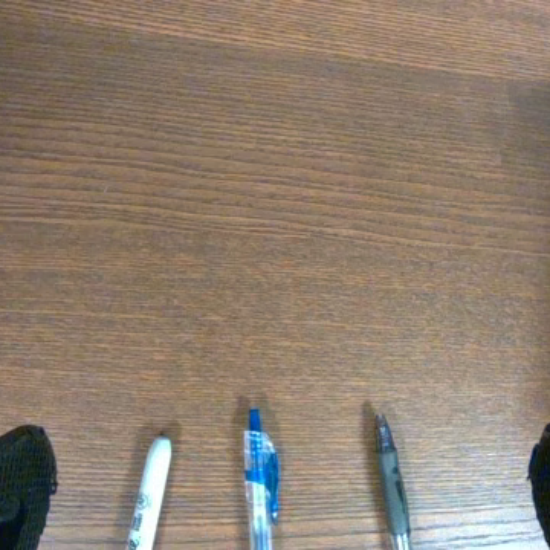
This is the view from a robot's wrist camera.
claw alignment to the white marker = Left by 7 cm / down by 11 cm.
end effector to the blue pen axial = 10 cm.
estimated depth of the white marker = 23 cm.
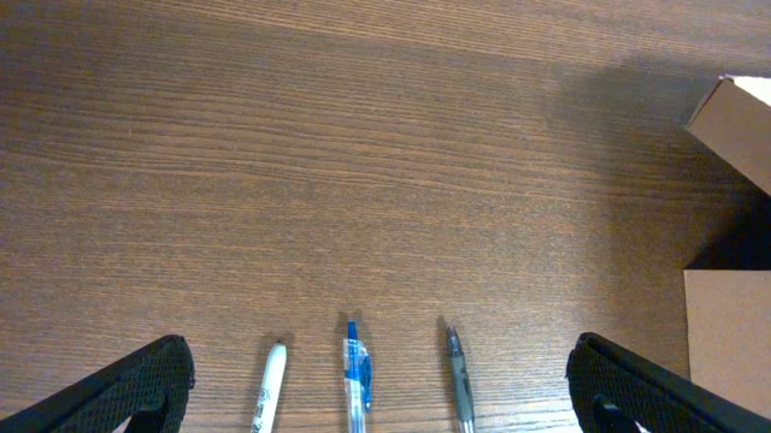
claw alignment to the white marker = Left by 6 cm / down by 10 cm.
end effector to the blue pen axial = 11 cm.
estimated depth of the white marker = 23 cm.
